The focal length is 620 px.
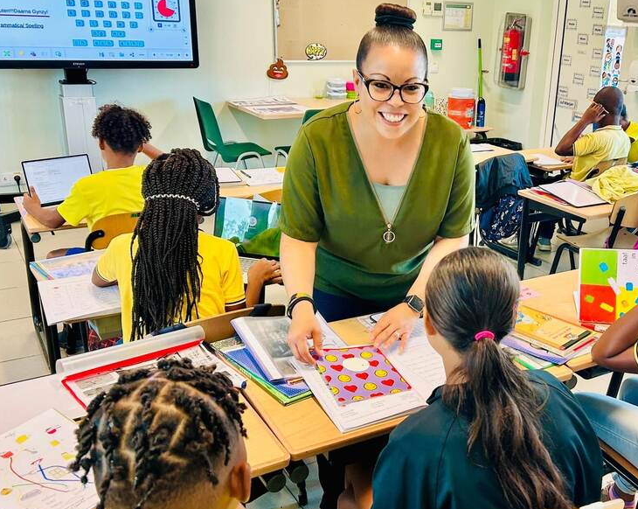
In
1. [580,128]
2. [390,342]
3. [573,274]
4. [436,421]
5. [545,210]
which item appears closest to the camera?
[436,421]

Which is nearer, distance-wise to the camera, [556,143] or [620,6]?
[620,6]

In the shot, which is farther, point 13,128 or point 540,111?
point 540,111

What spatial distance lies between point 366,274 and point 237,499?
994 mm

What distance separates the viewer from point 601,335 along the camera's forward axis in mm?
1742

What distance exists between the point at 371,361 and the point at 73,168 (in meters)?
2.48

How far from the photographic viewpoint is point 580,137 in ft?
13.2

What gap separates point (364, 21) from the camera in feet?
19.7

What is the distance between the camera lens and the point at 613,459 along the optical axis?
168 centimetres

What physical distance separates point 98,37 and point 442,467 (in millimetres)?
4608

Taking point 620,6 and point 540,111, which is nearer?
point 620,6

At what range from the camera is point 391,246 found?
174cm

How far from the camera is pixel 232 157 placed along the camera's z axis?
5.11 m

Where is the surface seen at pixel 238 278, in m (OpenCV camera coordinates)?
(-0.25, 0.07, 1.93)

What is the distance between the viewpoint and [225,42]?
5.49m

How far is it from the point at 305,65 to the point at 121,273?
4.45 metres

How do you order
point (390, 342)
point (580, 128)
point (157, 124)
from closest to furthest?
1. point (390, 342)
2. point (580, 128)
3. point (157, 124)

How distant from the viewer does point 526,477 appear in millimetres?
1036

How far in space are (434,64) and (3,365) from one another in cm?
515

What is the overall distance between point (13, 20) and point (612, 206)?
421 centimetres

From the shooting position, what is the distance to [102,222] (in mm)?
2593

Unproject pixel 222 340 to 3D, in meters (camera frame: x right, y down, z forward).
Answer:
(-0.27, 0.24, 1.73)

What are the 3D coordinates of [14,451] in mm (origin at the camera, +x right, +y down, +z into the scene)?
(-623, 403, 1268)
